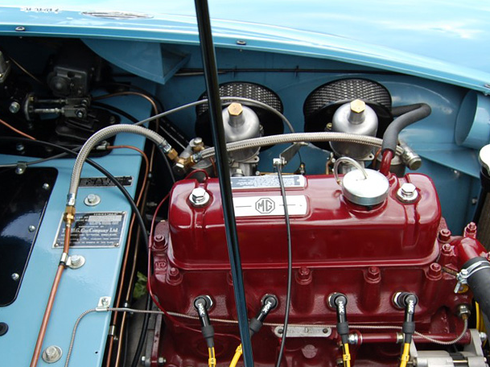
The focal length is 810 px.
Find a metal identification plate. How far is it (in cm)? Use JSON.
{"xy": [267, 182], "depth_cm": 120.6}
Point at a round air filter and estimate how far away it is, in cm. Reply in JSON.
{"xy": [343, 95], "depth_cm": 145.6}
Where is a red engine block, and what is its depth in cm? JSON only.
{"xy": [319, 273], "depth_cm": 121.3}
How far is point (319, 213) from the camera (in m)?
1.167
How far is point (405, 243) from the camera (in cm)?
117.6
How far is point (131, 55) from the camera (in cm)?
149.9
